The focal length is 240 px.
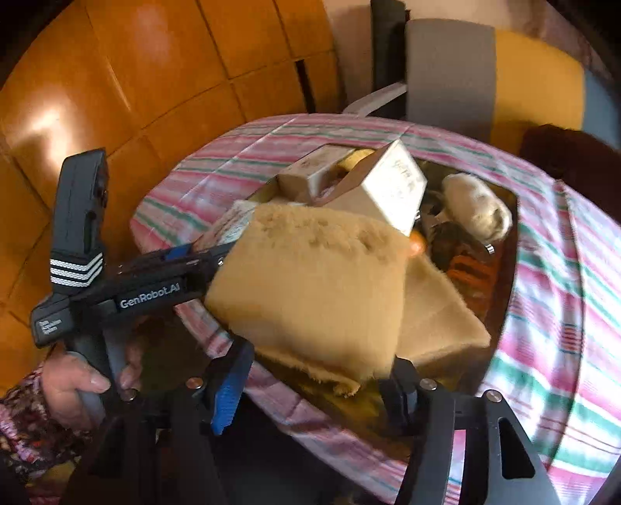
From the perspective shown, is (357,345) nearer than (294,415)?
Yes

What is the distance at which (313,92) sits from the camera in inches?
37.38

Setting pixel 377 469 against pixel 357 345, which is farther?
pixel 377 469

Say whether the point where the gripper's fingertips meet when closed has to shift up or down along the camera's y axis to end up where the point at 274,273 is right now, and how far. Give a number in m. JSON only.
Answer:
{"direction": "up", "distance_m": 0.036}

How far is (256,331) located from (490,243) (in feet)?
0.646

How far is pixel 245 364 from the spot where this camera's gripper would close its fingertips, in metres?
0.043

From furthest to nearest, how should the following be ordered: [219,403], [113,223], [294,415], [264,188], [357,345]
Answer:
1. [113,223]
2. [264,188]
3. [294,415]
4. [357,345]
5. [219,403]

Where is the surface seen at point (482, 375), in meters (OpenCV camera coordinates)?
(0.098, 0.059, 0.100)

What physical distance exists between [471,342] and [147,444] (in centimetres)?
15.8

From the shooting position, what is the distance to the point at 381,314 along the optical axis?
9.4 cm

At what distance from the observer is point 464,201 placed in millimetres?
169

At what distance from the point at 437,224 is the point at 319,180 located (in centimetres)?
14.0

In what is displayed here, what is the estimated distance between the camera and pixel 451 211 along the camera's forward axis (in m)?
0.187

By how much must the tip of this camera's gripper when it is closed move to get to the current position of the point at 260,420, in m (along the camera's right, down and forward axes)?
(-0.043, 0.092, 0.047)

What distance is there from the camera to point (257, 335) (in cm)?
10.6

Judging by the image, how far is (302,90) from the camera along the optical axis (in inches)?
36.03

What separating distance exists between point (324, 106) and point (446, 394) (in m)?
1.349

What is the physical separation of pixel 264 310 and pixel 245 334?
22 mm

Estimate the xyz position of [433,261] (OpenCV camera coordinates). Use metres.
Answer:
(0.112, -0.010, 0.196)

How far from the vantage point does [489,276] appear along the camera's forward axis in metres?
0.165

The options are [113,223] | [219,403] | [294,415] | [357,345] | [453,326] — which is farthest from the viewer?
[113,223]

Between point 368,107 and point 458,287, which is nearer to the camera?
point 458,287

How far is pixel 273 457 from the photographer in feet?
0.505

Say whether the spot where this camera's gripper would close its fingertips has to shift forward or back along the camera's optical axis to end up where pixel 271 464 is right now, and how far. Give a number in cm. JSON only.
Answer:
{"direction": "forward", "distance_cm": 2.0}

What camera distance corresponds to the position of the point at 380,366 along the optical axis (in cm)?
8.7

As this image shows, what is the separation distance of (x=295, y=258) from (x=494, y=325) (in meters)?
0.144

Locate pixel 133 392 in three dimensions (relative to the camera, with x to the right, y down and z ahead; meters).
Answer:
(-0.065, 0.045, 0.062)
